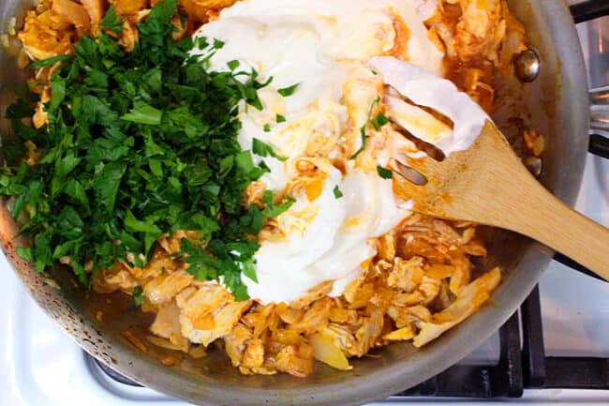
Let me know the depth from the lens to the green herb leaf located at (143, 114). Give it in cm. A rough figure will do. 49
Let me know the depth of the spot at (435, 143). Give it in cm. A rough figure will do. 51
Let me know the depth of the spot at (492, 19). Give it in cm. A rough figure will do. 53
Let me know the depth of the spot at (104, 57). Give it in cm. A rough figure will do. 51
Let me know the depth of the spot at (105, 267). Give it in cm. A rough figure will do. 52
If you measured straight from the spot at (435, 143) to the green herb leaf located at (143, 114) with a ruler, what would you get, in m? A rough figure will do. 0.15
